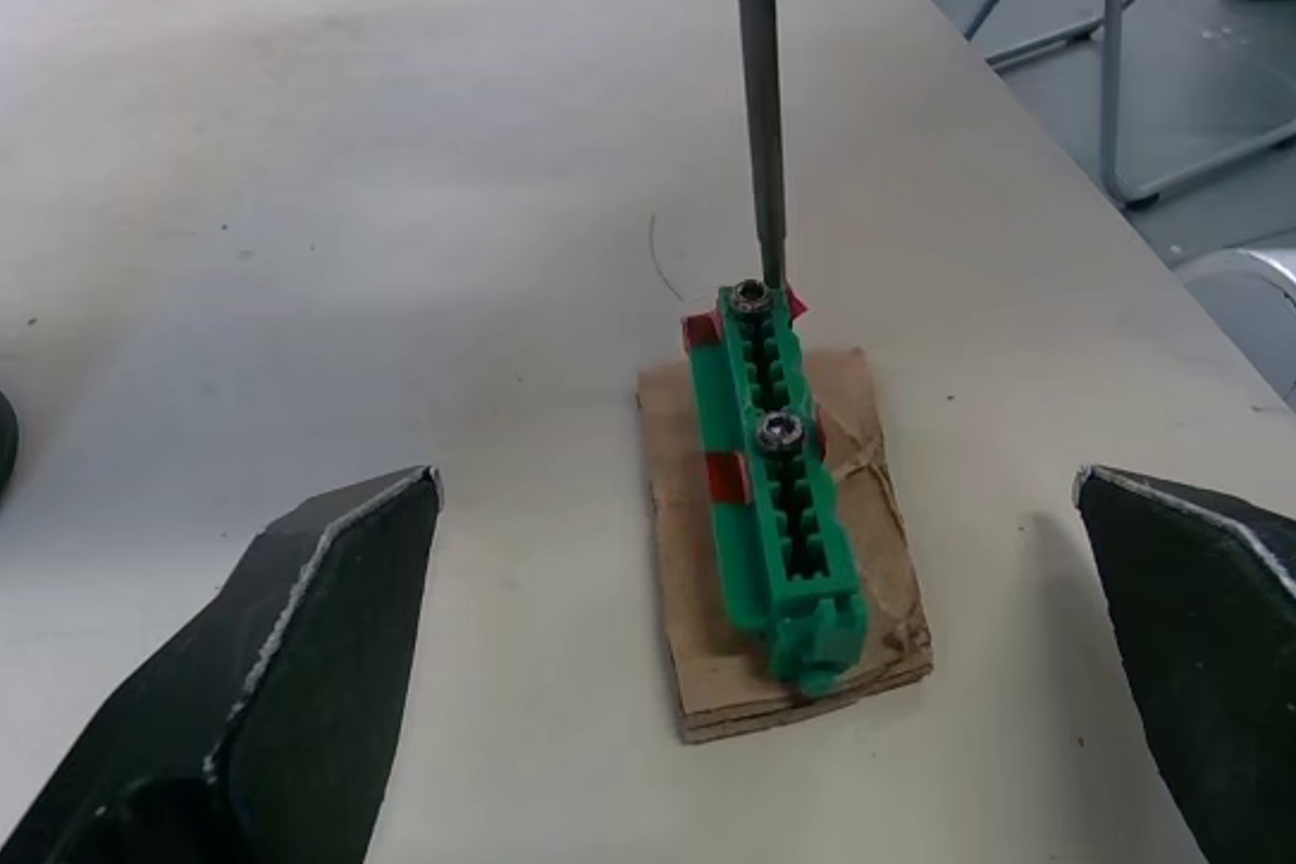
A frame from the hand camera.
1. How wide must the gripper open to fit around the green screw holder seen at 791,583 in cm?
1.4 cm
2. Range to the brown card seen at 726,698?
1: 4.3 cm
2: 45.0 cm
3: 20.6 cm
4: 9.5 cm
4
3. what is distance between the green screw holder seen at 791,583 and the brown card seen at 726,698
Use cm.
1.5 cm
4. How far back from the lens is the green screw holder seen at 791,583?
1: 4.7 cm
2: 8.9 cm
2
